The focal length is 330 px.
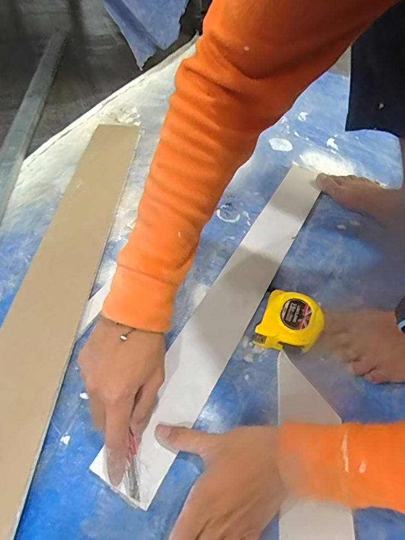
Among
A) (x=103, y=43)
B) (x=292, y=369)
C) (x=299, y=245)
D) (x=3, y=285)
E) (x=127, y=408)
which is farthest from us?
(x=103, y=43)

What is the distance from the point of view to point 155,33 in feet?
2.774

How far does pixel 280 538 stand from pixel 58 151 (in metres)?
0.717

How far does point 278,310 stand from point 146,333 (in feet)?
0.614

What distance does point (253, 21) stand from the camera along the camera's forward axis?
0.266 metres

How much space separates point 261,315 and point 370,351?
0.475 feet

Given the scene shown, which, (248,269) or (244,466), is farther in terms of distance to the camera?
(248,269)

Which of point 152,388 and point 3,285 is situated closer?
point 152,388

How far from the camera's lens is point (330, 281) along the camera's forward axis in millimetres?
490

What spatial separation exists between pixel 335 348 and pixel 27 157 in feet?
2.135

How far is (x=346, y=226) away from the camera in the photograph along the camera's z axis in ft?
1.872

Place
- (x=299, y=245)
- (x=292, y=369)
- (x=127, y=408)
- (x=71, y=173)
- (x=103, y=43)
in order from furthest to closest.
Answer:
(x=103, y=43)
(x=71, y=173)
(x=299, y=245)
(x=292, y=369)
(x=127, y=408)

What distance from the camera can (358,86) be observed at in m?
0.477

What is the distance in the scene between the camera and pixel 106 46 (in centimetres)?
103.2

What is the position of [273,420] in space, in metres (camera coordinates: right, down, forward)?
(0.082, 0.174, 0.380)

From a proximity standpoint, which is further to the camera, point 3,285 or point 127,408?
point 3,285

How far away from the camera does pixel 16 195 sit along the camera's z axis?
22.79 inches

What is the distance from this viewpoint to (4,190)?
565mm

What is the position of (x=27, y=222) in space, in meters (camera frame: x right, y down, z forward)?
(-0.294, -0.079, 0.551)

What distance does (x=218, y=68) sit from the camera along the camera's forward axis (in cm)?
30.1

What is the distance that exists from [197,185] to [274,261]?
9.12 inches

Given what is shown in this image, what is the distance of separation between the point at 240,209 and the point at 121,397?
1.286 ft

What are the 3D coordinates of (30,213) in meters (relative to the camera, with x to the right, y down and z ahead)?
(-0.297, -0.097, 0.566)
